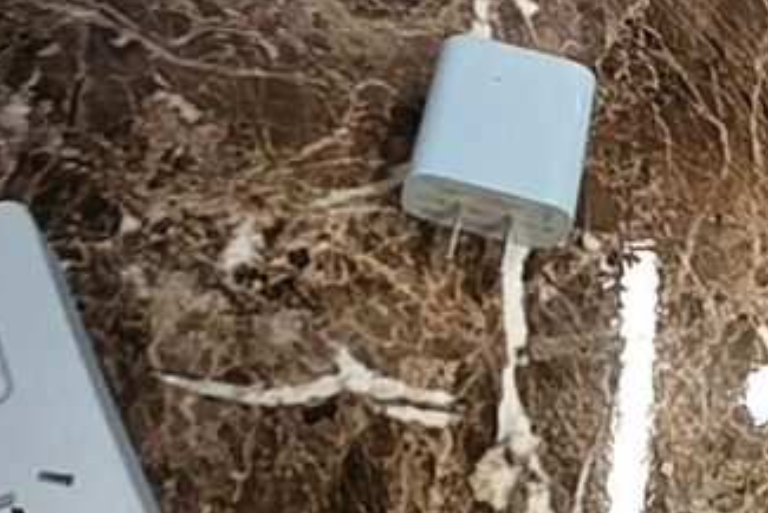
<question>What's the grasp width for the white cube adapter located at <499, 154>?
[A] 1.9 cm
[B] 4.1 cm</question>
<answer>B</answer>
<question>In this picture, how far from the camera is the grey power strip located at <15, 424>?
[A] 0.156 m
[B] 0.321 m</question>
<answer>A</answer>
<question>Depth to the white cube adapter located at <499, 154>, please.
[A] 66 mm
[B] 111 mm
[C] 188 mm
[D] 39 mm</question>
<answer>C</answer>
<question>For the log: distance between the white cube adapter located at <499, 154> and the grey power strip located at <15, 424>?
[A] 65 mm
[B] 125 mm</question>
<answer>B</answer>
